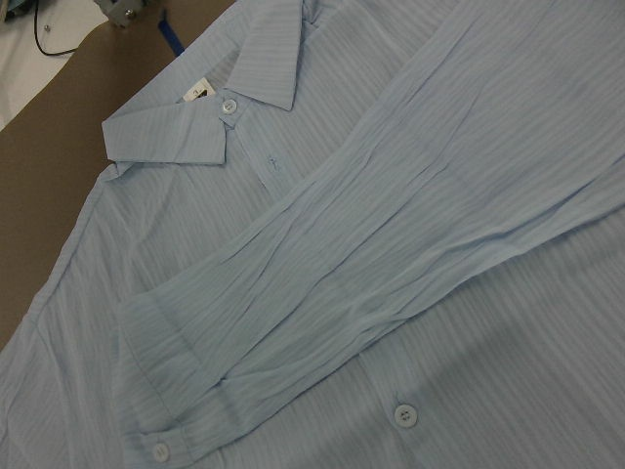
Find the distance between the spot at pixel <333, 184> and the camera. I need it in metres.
I'd estimate 0.308 m.
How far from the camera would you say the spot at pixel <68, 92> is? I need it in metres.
It's 0.442 m away.
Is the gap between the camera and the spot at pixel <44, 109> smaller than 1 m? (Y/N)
Y.
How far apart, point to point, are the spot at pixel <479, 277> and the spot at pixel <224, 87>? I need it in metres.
Approximately 0.245 m.
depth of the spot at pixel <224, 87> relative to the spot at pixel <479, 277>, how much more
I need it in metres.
I'd say 0.110 m.
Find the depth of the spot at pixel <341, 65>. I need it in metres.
Around 0.329 m.
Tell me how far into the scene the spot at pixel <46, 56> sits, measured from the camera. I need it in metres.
I'd estimate 0.649 m.
